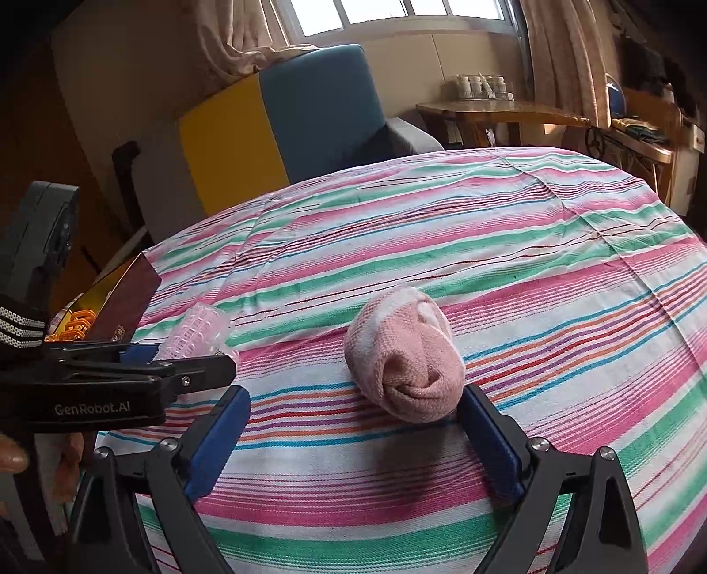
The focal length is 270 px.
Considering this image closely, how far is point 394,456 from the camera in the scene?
10.2 cm

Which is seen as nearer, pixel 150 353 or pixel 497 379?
pixel 497 379

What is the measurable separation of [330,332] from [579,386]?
143 millimetres

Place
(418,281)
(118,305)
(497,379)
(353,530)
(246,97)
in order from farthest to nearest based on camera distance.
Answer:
(246,97) > (118,305) > (418,281) > (497,379) > (353,530)

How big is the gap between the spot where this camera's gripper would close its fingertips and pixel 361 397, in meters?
0.007

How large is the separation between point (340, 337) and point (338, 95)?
905mm

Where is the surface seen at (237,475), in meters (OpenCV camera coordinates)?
(-0.058, 0.083, 0.109)

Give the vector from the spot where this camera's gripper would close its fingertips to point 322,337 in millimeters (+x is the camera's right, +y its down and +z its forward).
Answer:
(-19, -20, 34)

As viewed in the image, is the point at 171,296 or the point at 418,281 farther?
the point at 171,296

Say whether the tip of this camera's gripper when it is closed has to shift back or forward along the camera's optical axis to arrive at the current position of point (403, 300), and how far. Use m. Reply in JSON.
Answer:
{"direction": "back", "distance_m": 0.020}

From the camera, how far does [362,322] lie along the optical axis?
4.20 inches

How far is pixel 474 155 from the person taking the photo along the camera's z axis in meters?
0.326

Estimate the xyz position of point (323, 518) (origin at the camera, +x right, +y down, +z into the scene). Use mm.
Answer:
(-12, 86, 88)

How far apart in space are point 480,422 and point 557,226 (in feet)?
0.638

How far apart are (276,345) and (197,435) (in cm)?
9.7

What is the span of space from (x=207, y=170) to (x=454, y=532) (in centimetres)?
115.7

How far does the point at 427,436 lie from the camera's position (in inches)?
4.11

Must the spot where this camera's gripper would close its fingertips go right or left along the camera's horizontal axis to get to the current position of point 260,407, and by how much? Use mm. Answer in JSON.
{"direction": "left", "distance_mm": 52}

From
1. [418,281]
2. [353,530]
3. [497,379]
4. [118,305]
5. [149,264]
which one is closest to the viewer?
[353,530]

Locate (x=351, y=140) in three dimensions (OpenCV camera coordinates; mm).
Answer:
(-6, -569, 782)

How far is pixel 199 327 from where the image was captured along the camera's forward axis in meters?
0.162

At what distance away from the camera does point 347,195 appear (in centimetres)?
30.1

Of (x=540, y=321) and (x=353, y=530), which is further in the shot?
(x=540, y=321)

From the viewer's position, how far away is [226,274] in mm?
261

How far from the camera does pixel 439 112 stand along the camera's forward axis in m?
0.648

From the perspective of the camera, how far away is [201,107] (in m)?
0.704

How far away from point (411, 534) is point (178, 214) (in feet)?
4.153
